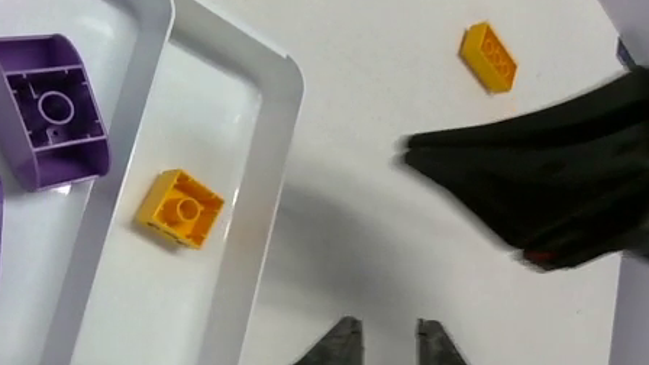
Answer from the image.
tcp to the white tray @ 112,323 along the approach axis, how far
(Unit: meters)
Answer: 0.082
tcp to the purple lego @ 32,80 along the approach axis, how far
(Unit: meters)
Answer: 0.122
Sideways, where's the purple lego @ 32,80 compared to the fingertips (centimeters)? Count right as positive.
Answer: -15.0
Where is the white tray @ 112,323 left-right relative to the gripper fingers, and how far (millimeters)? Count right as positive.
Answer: -151
